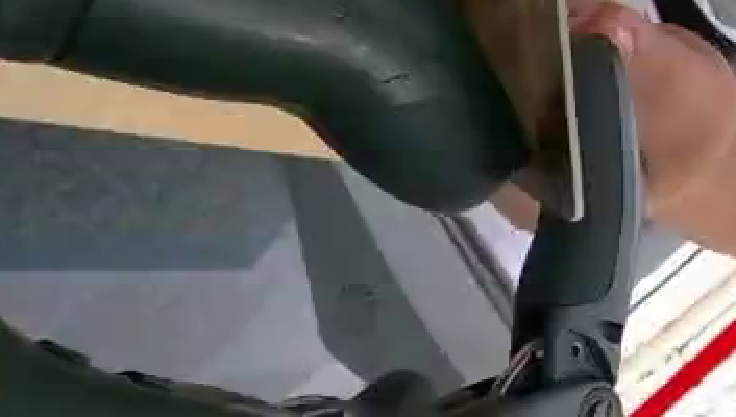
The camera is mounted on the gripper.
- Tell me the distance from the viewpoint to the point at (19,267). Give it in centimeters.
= 184.2
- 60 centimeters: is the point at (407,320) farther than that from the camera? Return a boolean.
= True
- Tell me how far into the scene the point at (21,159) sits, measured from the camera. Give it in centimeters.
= 161.1
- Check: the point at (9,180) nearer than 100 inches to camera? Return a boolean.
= True
